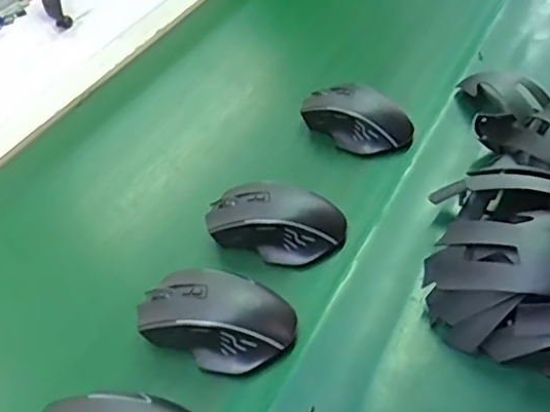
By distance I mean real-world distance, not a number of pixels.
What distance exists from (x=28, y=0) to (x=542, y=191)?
0.818 meters

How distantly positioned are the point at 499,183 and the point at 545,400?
5.95 inches

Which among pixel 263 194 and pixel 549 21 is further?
pixel 549 21

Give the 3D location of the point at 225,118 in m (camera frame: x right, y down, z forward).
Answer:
(-0.053, -0.095, 0.681)

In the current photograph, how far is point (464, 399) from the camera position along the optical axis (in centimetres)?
40.6

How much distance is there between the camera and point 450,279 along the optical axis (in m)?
0.418

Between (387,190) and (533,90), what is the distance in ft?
0.566

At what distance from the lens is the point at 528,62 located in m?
0.720

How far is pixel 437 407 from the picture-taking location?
40.6cm

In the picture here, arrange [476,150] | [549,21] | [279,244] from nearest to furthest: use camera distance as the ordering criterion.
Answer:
[279,244] < [476,150] < [549,21]

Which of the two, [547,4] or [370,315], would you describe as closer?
[370,315]

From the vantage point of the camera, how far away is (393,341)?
442 millimetres

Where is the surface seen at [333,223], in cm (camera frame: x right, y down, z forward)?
(4.9, 1.4, 51.5)

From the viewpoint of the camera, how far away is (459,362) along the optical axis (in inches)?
16.51

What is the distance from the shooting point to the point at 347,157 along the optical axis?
0.603 metres

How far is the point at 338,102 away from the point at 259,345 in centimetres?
26.6

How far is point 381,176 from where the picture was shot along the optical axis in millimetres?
571

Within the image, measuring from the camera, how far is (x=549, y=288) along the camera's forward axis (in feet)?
1.235

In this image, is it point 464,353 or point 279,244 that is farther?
point 279,244

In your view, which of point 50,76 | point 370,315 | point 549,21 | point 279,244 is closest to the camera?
point 370,315

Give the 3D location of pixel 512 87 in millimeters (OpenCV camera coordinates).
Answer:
(228, -113, 584)

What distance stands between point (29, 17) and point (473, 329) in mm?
786

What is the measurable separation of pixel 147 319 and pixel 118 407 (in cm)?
7.4
